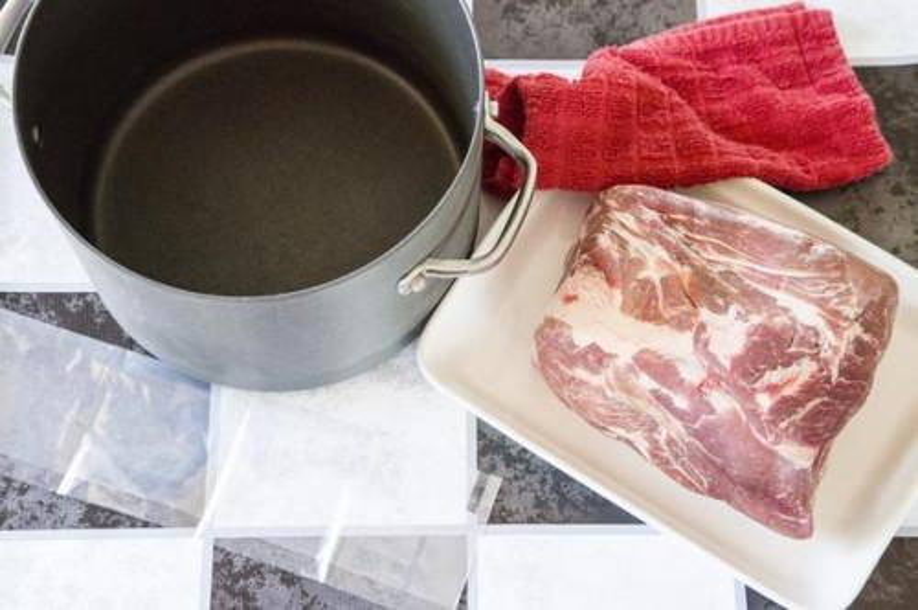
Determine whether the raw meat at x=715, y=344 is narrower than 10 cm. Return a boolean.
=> False
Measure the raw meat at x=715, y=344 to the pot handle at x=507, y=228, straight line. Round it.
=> About 14 cm
